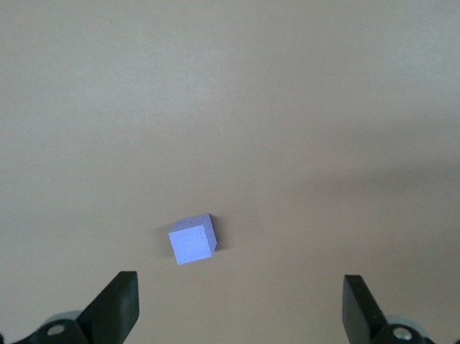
Is the bluish-purple block seen at (193, 238) more than 3 centimeters in width?
Answer: Yes
